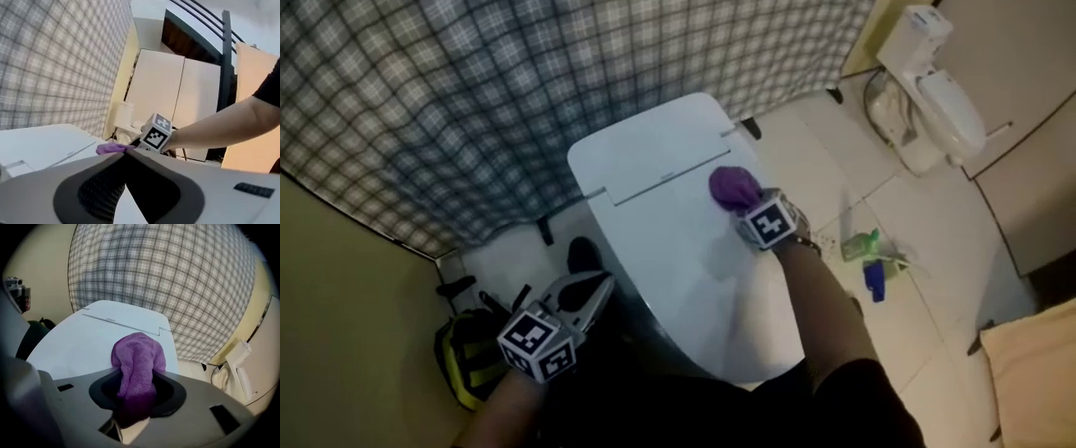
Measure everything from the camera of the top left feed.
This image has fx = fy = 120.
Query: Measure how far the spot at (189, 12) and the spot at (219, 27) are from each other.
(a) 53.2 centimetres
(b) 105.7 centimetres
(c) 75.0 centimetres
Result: c
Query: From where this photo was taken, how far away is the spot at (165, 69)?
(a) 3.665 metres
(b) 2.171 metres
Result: b
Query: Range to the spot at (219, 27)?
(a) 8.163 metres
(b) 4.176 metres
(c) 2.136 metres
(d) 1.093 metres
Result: c
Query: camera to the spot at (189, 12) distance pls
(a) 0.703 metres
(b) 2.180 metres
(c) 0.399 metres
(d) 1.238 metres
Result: b
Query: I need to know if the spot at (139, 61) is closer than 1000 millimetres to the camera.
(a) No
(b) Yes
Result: a
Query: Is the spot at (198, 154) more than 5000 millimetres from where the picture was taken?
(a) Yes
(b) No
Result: b
